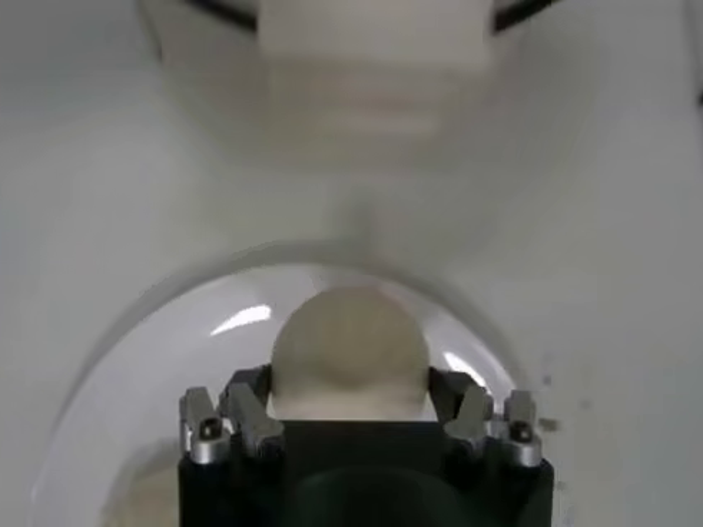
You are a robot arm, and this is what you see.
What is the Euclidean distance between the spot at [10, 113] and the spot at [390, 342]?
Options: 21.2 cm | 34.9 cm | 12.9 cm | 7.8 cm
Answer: 34.9 cm
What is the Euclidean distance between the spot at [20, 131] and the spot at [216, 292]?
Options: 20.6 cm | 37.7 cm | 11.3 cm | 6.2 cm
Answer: 20.6 cm
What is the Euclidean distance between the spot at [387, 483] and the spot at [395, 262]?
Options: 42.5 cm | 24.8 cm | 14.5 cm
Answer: 24.8 cm
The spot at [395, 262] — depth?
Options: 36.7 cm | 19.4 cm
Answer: 36.7 cm
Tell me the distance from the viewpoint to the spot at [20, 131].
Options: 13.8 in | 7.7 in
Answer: 13.8 in
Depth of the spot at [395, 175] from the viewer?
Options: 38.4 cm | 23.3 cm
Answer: 38.4 cm
